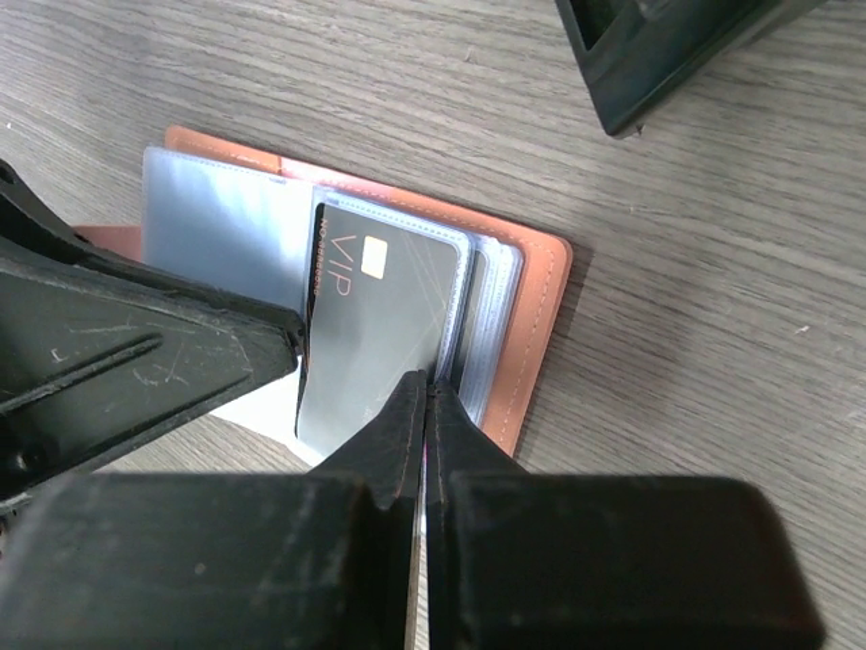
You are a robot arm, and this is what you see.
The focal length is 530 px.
how much do we shift the wrist sideways to center the fingers on the grey credit card at (x=389, y=276)
[millimetres] Number only. Positive means left.
=> +11
What distance along the pointing axis separates the jaws from the grey credit card at (x=389, y=276)? [millimetres] Number only.
=> 27
